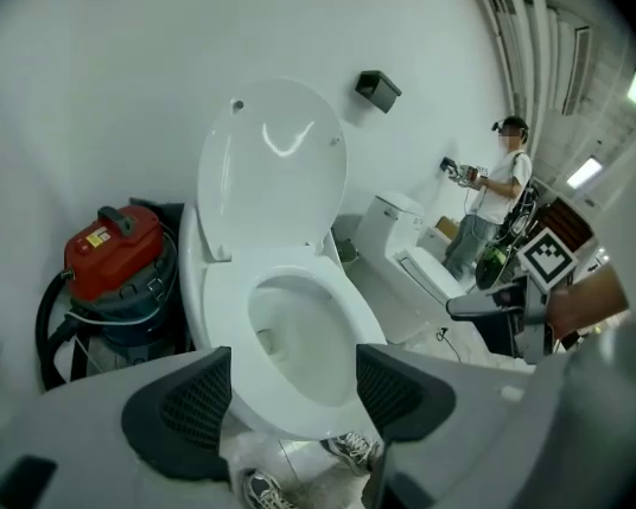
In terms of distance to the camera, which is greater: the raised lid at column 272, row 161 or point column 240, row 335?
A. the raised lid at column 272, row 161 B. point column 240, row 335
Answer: A.
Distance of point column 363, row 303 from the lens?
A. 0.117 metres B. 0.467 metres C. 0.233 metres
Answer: B.
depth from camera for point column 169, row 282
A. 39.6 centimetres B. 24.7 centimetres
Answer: A.
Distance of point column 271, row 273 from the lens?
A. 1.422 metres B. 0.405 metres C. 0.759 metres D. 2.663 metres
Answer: B.
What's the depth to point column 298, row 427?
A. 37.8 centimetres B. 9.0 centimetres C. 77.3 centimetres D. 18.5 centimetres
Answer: D.
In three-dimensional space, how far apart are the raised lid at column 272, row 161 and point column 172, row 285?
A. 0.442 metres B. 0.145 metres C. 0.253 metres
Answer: A.
